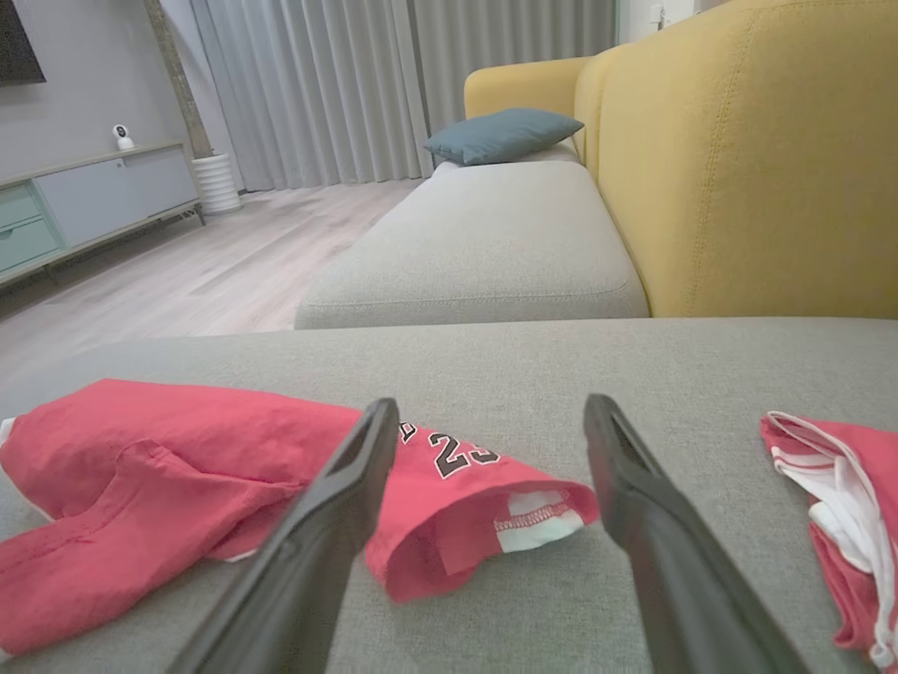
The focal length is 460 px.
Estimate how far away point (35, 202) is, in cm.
189.9
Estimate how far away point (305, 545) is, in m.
0.067
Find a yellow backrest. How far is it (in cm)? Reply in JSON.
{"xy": [793, 110], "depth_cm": 45.7}
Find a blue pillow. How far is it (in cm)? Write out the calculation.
Position in the image: (494, 139)
Opposite edges: (434, 153), (573, 119)
Span in pixels = √((573 - 434)² + (153 - 119)²) = 143 px
Actual span ≈ 53.5 cm
Distance = focal length × actual span / span in pixels = 460 × 53.5 / 143 = 172.1 cm
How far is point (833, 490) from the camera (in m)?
0.240
